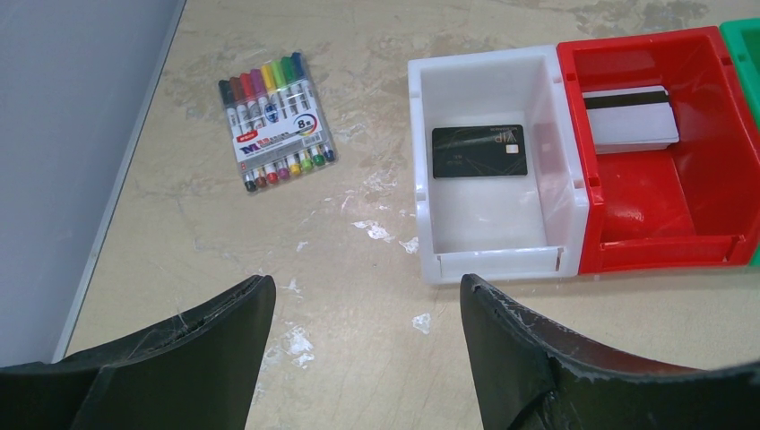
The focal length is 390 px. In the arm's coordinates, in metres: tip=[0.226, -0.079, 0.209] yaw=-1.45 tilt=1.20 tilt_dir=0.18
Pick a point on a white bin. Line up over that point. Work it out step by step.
White bin: at (499, 223)
Where the gripper would land: (406, 328)
Offset right in the picture: about 0.086 m
Offset up in the picture: about 0.090 m
Picture right, in the arm's axes = (cos(yaw), sin(yaw)) = (cos(-1.45), sin(-1.45)) = (0.121, -0.993)
Picture up, in the arm's axes = (-sin(yaw), cos(yaw)) = (0.993, 0.121)
Move = offset right * picture right + offset up * picture up = 0.086 * (0.121, -0.993) + 0.090 * (0.993, 0.121) = (0.100, -0.075) m
Goal = tip + move = (0.226, -0.079) + (0.100, -0.075) = (0.326, -0.154) m
Length of the move = sqrt(0.100^2 + (-0.075)^2) = 0.125 m
Lined up already (within 0.02 m)? 0.125 >= 0.02, so no
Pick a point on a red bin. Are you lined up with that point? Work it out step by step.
Red bin: at (674, 196)
Where the gripper would land: (406, 328)
Offset right in the picture: about 0.236 m
Offset up in the picture: about 0.107 m
Picture right, in the arm's axes = (cos(yaw), sin(yaw)) = (cos(-1.45), sin(-1.45)) = (0.121, -0.993)
Picture up, in the arm's axes = (-sin(yaw), cos(yaw)) = (0.993, 0.121)
Move = offset right * picture right + offset up * picture up = 0.236 * (0.121, -0.993) + 0.107 * (0.993, 0.121) = (0.135, -0.221) m
Goal = tip + move = (0.226, -0.079) + (0.135, -0.221) = (0.361, -0.300) m
Length of the move = sqrt(0.135^2 + (-0.221)^2) = 0.259 m
Lined up (within 0.02 m)? 0.259 >= 0.02, so no
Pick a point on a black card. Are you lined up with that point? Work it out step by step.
Black card: at (476, 151)
Where the gripper would land: (406, 328)
Offset right in the picture: about 0.070 m
Offset up in the picture: about 0.162 m
Picture right, in the arm's axes = (cos(yaw), sin(yaw)) = (cos(-1.45), sin(-1.45)) = (0.121, -0.993)
Picture up, in the arm's axes = (-sin(yaw), cos(yaw)) = (0.993, 0.121)
Move = offset right * picture right + offset up * picture up = 0.070 * (0.121, -0.993) + 0.162 * (0.993, 0.121) = (0.169, -0.050) m
Goal = tip + move = (0.226, -0.079) + (0.169, -0.050) = (0.395, -0.129) m
Length of the move = sqrt(0.169^2 + (-0.050)^2) = 0.176 m
Lined up (within 0.02 m)? 0.176 >= 0.02, so no
